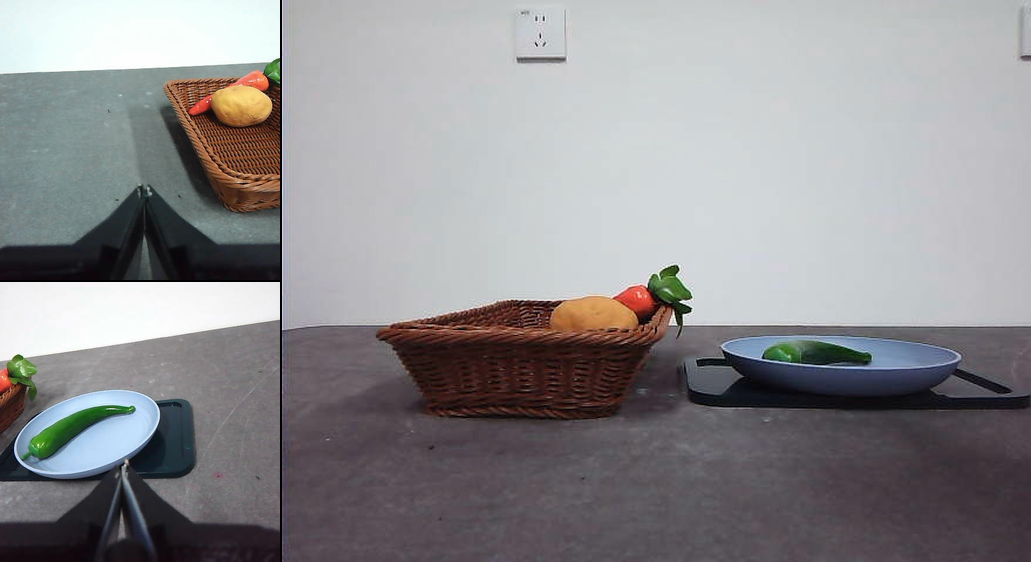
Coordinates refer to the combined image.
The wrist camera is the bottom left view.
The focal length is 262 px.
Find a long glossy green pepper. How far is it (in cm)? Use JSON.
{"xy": [76, 426], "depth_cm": 37.8}
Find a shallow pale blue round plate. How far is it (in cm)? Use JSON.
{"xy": [138, 419], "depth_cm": 39.2}
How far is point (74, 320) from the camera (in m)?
0.716
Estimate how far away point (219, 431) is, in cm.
34.1
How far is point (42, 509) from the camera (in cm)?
29.1
